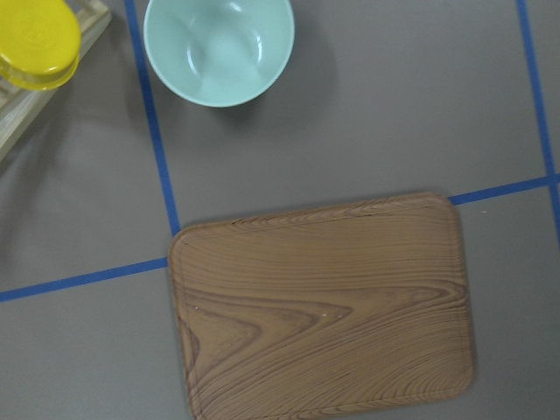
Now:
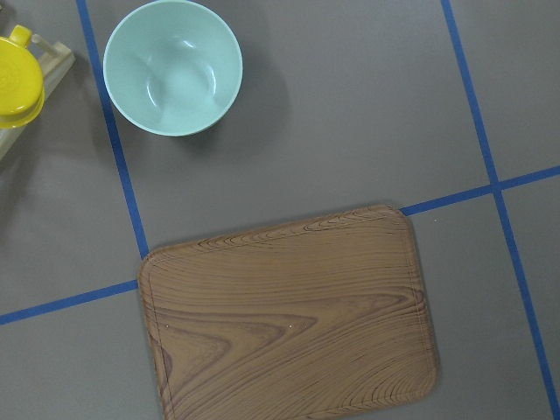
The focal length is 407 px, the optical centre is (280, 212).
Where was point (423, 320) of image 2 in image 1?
[463, 317]
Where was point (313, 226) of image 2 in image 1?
[355, 211]
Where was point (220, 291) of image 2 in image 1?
[254, 274]
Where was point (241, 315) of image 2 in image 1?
[274, 300]
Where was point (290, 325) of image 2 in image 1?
[323, 314]
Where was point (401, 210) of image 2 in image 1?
[449, 199]
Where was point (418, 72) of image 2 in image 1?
[477, 51]
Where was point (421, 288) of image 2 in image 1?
[464, 283]
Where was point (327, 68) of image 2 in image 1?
[379, 42]
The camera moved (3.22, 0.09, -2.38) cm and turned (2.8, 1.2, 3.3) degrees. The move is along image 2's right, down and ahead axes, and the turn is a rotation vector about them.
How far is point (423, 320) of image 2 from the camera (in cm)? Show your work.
In image 1: (463, 317)
Lens distortion: small
With the camera's turn undone = (463, 317) rotated by (-2.8, -1.2, -3.3) degrees = (462, 327)
Disparity in x = 462 - 423 = 39 px
Pixels from centre = 462 - 280 = 182 px
Depth = (focal length * move right - pixels from centre * move ahead) / disparity = (407 * 3.22 - 182 * (-2.38)) / 39 = (1310.54 - (-433.16)) / 39 = 1743.7 / 39 = 44.7 cm
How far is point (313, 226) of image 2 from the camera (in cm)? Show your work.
In image 1: (355, 211)
Lens distortion: small
With the camera's turn undone = (355, 211) rotated by (-2.8, -1.2, -3.3) degrees = (347, 227)
Disparity in x = 347 - 313 = 34 px
Pixels from centre = 347 - 280 = 67 px
Depth = (focal length * move right - pixels from centre * move ahead) / disparity = (407 * 3.22 - 67 * (-2.38)) / 34 = (1310.54 - (-159.46)) / 34 = 1470 / 34 = 43.2 cm
